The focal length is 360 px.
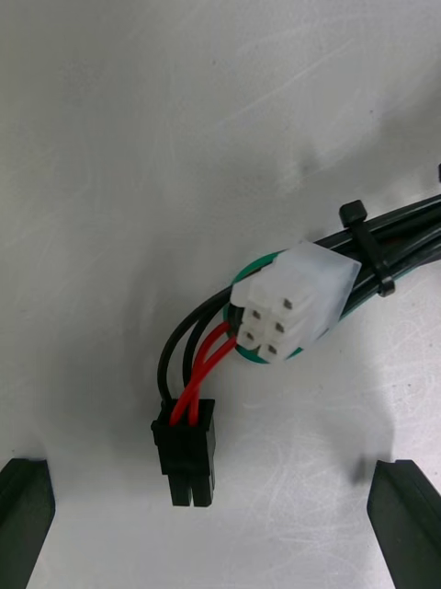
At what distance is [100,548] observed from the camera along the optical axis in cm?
10.9

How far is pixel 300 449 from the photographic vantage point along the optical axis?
104mm

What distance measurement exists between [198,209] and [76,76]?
36 mm

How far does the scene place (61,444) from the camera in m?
0.098

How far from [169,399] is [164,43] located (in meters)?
0.081

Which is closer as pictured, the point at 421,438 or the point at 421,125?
the point at 421,125

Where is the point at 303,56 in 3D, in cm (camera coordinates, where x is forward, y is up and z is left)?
(7.4, 5.0, -1.8)

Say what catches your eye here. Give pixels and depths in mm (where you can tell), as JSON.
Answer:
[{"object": "counter", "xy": [139, 139], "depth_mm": 77}, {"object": "wire harness", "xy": [284, 313]}, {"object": "black plug", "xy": [186, 451], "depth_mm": 88}]

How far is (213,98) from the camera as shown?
76 mm

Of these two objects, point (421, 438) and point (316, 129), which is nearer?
point (316, 129)

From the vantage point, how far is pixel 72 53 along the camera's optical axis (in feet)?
0.235

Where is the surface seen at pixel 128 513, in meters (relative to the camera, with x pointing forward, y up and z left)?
(0.106, -0.065, 0.026)

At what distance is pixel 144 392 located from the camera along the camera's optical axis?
0.312ft

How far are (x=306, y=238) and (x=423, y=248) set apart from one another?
27 millimetres

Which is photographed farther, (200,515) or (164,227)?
(200,515)

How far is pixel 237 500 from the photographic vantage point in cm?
10.7

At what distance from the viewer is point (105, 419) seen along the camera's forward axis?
0.316ft

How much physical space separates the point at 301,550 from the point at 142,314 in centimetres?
9.4
